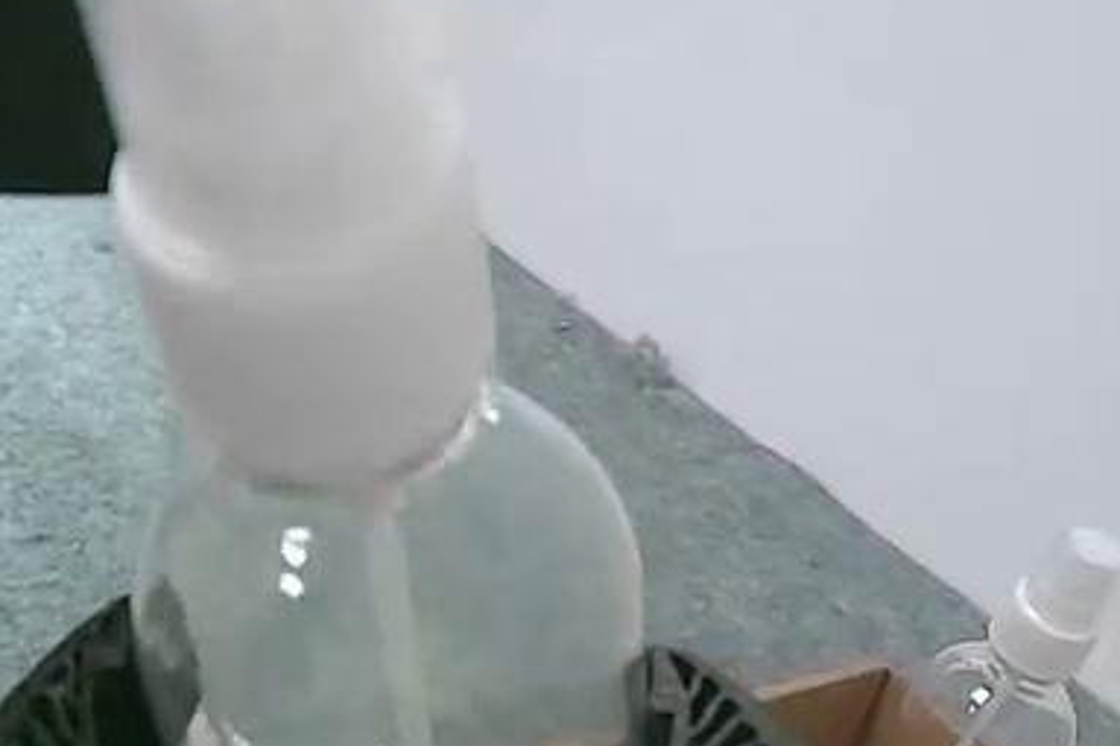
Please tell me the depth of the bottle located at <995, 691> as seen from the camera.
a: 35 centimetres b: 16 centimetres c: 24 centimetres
a

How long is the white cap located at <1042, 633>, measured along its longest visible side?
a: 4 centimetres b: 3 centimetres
a

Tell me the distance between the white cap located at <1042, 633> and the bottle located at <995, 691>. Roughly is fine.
3 centimetres.

